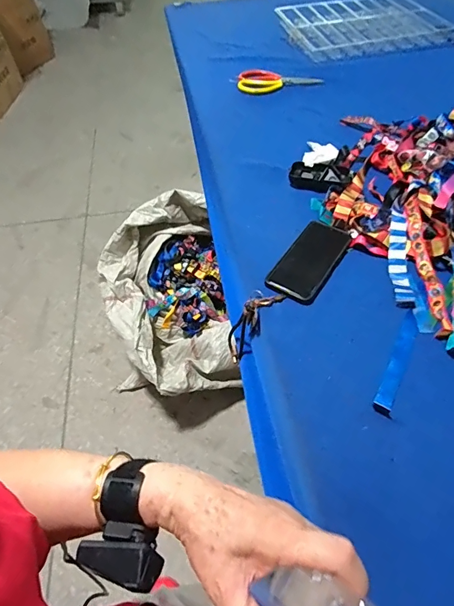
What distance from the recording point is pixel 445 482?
1.504 feet

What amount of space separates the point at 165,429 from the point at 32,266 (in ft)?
3.14

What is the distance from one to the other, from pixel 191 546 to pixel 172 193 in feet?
3.43

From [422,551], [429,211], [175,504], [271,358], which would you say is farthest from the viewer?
[429,211]

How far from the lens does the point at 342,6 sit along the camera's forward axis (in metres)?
1.32

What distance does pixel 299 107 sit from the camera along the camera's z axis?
100.5 cm

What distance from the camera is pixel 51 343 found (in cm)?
144.4

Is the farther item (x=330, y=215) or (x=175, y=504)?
(x=330, y=215)

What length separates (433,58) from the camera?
4.073 ft

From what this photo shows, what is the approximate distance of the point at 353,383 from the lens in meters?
0.51

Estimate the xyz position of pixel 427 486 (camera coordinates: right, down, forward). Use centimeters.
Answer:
(22.6, 20.6, 45.6)

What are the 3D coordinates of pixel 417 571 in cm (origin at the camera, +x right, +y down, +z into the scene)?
(20.2, 28.4, 43.0)

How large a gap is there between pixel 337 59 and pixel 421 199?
0.70 meters

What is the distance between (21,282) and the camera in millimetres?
1657

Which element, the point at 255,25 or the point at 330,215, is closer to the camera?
the point at 330,215

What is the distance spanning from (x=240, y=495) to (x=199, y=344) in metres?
0.85

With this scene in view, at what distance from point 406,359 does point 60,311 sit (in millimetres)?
1339

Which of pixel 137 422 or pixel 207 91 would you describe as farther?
pixel 137 422

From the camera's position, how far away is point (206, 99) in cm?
101.9

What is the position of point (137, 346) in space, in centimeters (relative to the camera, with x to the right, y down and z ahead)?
(-23.9, 11.8, 108.7)

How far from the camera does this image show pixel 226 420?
3.945ft

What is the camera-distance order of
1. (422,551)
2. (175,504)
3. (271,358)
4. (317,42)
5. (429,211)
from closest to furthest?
(175,504), (422,551), (271,358), (429,211), (317,42)

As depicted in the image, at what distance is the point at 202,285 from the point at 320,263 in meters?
0.59
